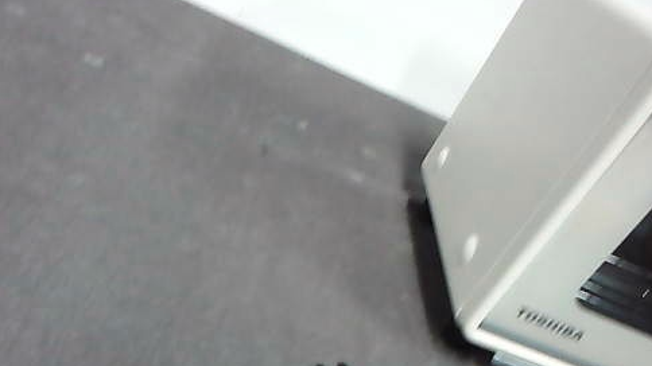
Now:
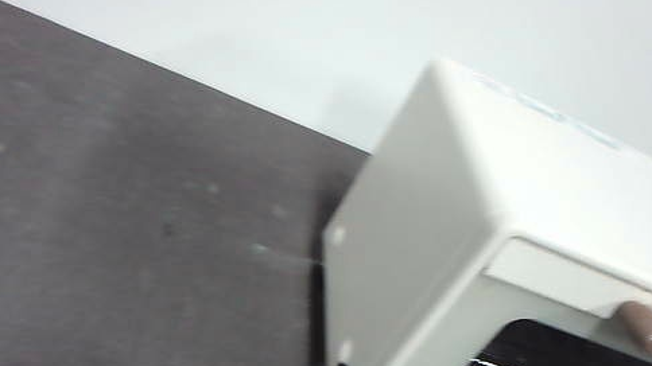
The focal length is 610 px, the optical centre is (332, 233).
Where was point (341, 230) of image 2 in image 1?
[444, 150]
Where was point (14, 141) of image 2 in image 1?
[113, 60]
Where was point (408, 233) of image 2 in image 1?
[546, 110]
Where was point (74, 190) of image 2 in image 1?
[173, 105]
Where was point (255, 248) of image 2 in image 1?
[349, 177]
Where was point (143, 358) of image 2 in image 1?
[255, 249]
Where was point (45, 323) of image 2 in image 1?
[157, 205]
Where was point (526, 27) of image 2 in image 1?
out of view
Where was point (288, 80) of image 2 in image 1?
[368, 39]
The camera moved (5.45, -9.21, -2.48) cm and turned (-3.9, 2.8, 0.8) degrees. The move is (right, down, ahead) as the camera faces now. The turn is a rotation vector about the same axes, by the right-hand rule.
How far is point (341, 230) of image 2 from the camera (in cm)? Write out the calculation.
Same point in image 1: (444, 150)
Lens distortion: small
With the camera's turn undone = (444, 150) rotated by (3.9, -2.8, -0.8) degrees = (413, 107)
Parallax in y = 107 - 230 = -123 px
Pixels from centre = 107 - 233 = -126 px
Depth = (focal length * move down - pixels from centre * move ahead) / parallax = (610 * (-9.21) - (-126) * (-2.48)) / (-123) = (-5618.1 - 312.48) / (-123) = -5930.58 / (-123) = 48.2 cm
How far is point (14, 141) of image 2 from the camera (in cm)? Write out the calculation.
Same point in image 1: (113, 60)
Lens distortion: small
With the camera's turn undone = (113, 60) rotated by (3.9, -2.8, -0.8) degrees = (71, 14)
Parallax in y = 14 - 141 = -127 px
Pixels from centre = 14 - 233 = -219 px
Depth = (focal length * move down - pixels from centre * move ahead) / parallax = (610 * (-9.21) - (-219) * (-2.48)) / (-127) = (-5618.1 - 543.12) / (-127) = -6161.22 / (-127) = 48.5 cm
